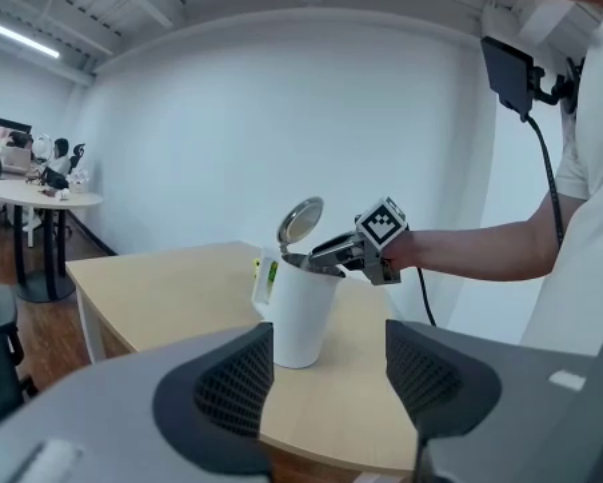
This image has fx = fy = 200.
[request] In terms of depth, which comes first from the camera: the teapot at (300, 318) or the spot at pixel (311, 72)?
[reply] the teapot at (300, 318)
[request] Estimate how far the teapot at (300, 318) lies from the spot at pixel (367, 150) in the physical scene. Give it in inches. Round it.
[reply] 43 inches
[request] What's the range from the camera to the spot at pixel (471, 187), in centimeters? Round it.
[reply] 88 centimeters
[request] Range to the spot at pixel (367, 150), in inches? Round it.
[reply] 44 inches
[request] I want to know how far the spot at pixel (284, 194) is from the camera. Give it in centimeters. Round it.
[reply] 130 centimeters
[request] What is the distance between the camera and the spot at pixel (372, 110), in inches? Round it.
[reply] 42 inches
